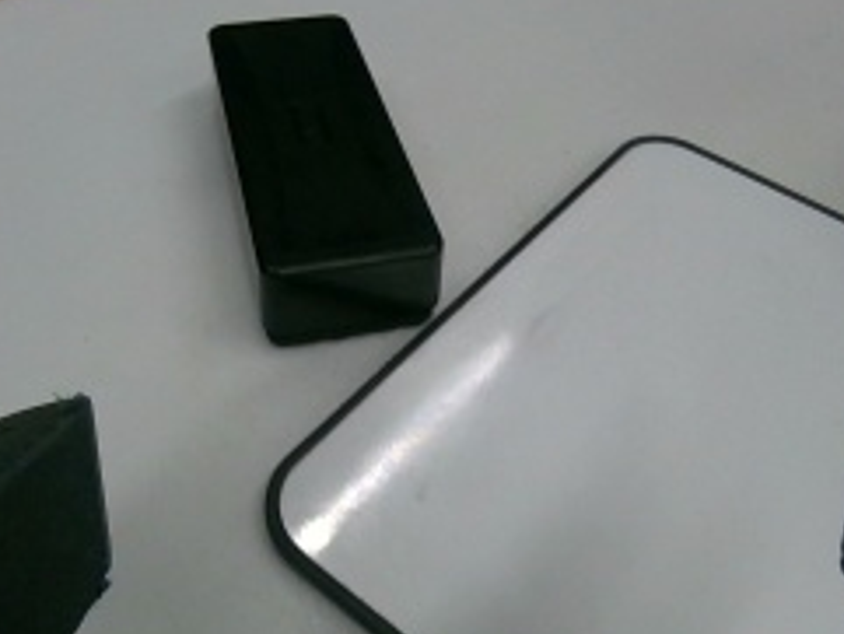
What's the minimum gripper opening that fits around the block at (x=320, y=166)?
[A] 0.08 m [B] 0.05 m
B

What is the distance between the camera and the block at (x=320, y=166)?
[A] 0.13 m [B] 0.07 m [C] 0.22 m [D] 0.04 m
C

